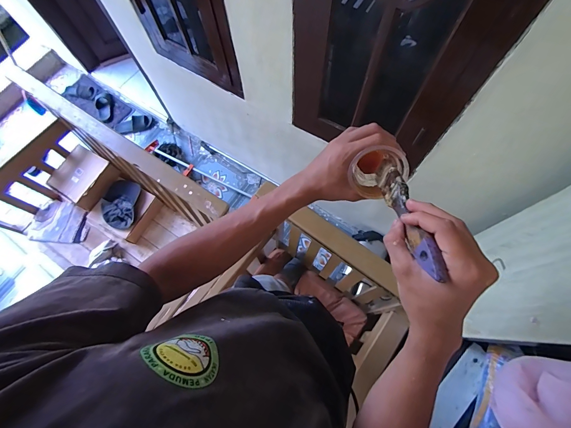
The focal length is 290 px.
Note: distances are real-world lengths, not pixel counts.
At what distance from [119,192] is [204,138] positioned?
75.1 centimetres

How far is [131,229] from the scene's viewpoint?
4.968 feet

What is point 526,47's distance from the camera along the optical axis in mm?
571

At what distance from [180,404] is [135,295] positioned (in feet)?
0.454

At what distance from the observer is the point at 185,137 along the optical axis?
2146 mm

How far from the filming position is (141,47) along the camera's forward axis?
68.50 inches

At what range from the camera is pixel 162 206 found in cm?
164.2

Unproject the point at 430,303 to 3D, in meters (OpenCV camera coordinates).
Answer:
(0.131, 0.081, 0.265)

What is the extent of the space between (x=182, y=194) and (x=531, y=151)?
1044 mm

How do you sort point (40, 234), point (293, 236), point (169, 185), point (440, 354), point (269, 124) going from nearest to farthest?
point (440, 354), point (169, 185), point (293, 236), point (269, 124), point (40, 234)

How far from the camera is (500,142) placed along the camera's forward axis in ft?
2.596

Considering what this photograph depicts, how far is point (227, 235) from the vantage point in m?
0.397

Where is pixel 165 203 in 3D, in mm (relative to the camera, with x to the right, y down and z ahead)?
(-671, -60, 1644)

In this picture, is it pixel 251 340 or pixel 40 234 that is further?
pixel 40 234

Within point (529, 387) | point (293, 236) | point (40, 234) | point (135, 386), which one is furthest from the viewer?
point (40, 234)

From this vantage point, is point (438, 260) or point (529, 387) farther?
point (529, 387)

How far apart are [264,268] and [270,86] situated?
2.670 ft

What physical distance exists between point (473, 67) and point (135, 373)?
796 millimetres

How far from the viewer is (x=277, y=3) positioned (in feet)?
2.605

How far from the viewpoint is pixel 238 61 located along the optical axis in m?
1.115

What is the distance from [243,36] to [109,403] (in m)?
1.089

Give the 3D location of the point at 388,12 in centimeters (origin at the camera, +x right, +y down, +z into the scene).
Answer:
(23.1, -45.1, 65.6)

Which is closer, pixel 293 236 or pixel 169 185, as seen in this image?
pixel 169 185
